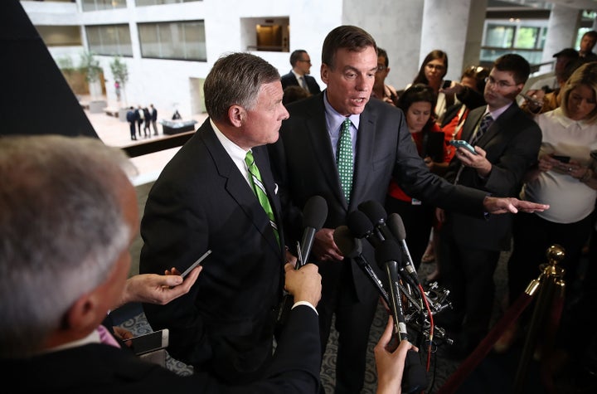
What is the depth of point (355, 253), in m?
1.292
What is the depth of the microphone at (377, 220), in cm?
130.7
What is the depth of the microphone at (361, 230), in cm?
126.7
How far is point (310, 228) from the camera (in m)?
1.312
